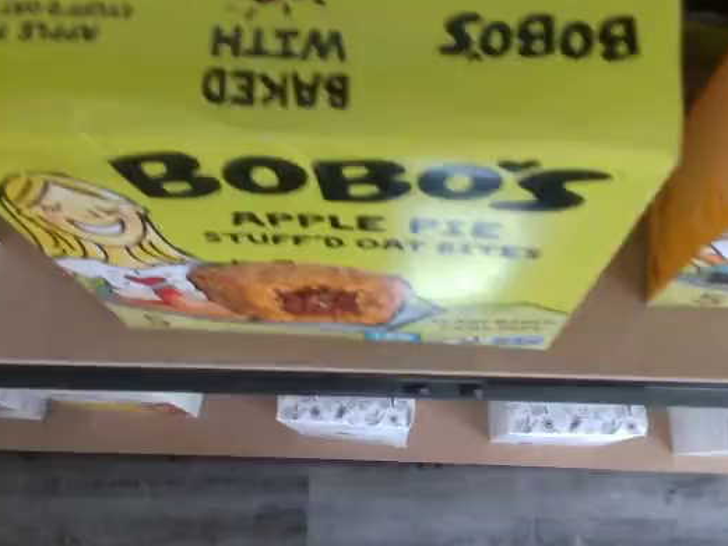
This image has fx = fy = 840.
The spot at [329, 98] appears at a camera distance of 16.5 centimetres.
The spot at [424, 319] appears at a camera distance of 27.0 centimetres.
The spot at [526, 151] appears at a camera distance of 16.4 centimetres.
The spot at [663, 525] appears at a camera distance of 95.7 centimetres.
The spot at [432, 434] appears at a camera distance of 93.1 centimetres.
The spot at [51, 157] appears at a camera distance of 17.8 centimetres.
